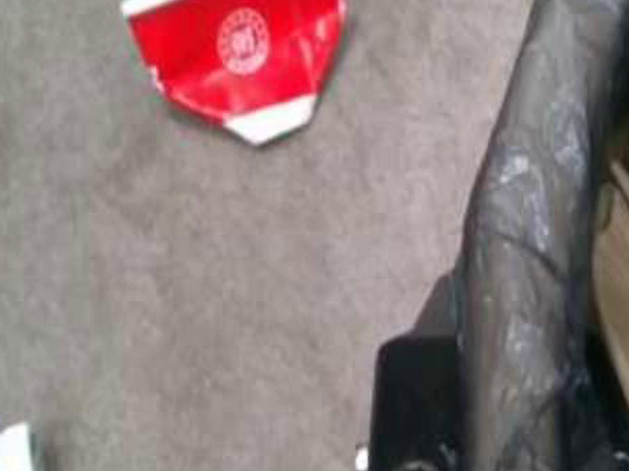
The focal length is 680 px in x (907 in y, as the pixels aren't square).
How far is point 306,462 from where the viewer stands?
42.2cm

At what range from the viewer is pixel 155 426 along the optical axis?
1.448ft

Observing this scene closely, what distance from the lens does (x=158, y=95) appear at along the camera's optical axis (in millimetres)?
551

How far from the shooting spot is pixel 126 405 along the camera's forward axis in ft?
1.472

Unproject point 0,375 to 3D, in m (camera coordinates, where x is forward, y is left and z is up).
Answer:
(0.466, 0.200, -0.069)

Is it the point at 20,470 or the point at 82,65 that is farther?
the point at 82,65

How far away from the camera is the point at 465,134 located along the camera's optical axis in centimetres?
51.1

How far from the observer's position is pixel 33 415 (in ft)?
1.483

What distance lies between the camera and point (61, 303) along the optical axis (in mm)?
483

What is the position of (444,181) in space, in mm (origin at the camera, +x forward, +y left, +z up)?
(493, -97, 29)

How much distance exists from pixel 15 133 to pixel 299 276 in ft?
0.775

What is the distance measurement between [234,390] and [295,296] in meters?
0.063

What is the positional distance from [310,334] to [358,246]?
0.060m

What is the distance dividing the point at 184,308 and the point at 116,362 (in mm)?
50

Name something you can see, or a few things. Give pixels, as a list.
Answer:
- dark liner (534, 345)

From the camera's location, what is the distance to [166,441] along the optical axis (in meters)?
0.436
